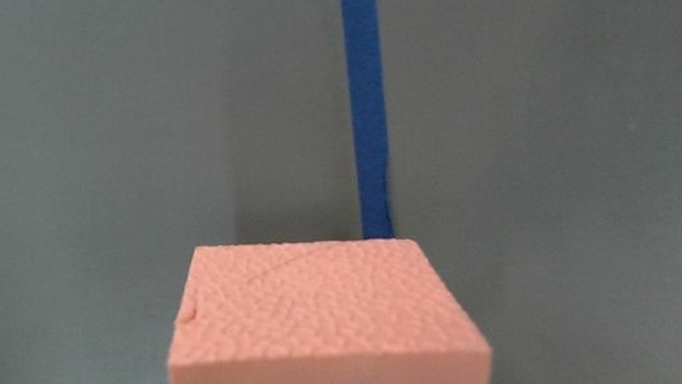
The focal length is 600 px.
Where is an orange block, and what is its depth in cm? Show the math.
Location: (331, 369)
Edges: (171, 377), (488, 377)
Span in the image = 488 - 171 = 317 px
True span ~ 5.7 cm
Distance = focal length * true span / span in the image = 600 * 5.7 / 317 = 10.8 cm
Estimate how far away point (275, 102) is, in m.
0.178
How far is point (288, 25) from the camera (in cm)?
17.4
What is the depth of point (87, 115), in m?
0.184
